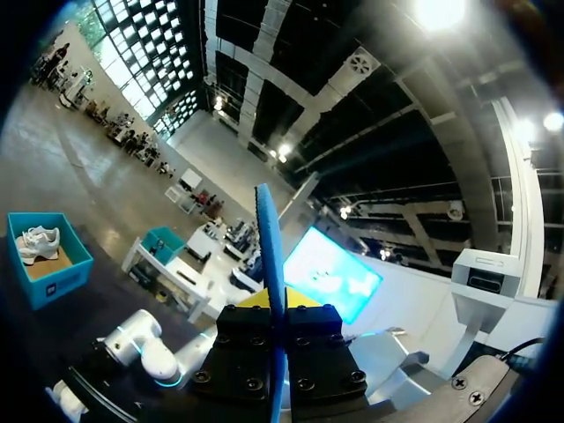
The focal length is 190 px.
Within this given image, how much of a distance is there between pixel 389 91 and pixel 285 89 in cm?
305.8

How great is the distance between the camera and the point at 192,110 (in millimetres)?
7973

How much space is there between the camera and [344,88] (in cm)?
361.3

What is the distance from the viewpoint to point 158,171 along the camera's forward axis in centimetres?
703.4

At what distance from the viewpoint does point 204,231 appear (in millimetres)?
3949

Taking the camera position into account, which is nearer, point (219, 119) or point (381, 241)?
point (381, 241)

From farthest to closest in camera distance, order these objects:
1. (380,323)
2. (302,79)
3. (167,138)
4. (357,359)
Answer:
(167,138) → (302,79) → (380,323) → (357,359)

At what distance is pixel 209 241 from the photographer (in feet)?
12.567

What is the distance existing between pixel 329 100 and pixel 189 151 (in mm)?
6697

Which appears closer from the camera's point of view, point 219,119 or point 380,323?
point 380,323

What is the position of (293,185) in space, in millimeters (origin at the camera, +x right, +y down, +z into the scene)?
(623, -1428, 8675)

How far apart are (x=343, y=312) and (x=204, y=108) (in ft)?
34.249

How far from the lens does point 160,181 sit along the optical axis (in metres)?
6.842

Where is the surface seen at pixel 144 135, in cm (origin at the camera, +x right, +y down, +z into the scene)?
(-627.6, -373.4, 634.2)

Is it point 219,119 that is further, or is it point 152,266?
point 219,119

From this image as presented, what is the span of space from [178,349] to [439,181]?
5949 mm

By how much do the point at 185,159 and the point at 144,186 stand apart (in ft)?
9.842

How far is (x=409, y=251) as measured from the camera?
259.98 inches

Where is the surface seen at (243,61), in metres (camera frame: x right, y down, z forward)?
(-1.204, -5.042, 4.437)

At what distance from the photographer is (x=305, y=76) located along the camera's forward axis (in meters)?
3.959

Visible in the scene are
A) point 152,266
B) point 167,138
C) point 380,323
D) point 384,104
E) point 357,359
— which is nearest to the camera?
point 357,359

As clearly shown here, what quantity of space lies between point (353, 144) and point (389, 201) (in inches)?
94.17

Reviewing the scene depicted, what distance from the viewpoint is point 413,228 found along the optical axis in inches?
223.12
